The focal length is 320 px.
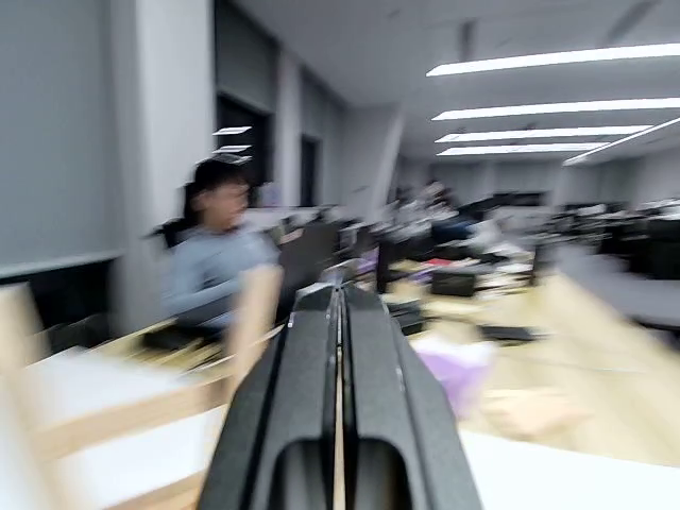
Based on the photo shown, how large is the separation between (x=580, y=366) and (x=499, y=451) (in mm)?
375

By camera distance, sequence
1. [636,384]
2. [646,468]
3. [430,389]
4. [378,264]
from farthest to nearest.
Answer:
[378,264] → [636,384] → [646,468] → [430,389]

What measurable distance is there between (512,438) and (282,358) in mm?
483

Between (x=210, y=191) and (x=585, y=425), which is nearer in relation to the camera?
(x=585, y=425)

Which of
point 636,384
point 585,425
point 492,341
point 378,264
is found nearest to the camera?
point 585,425

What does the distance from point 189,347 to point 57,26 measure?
4.777 feet

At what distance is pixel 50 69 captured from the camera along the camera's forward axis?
1.23 m

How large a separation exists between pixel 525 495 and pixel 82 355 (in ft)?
2.42

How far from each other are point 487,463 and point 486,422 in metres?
0.09

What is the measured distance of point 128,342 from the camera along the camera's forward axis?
69.2 centimetres

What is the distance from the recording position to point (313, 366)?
0.07m

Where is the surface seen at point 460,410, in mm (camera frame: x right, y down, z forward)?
(174, 197, 464)

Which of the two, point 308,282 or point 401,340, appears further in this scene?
point 308,282

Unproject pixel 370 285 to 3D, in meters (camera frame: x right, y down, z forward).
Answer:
(0.107, 0.041, 1.127)

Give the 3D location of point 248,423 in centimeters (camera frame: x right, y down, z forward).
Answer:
(-1.7, 2.7, 5.8)

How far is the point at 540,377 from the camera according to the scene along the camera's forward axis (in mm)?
593

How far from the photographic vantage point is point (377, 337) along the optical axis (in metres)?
0.07

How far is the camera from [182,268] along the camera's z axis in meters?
0.89

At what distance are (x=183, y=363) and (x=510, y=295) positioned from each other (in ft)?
3.34

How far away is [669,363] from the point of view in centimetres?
65.0

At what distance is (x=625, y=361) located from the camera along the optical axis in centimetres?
66.2

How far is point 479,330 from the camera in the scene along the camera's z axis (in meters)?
0.79
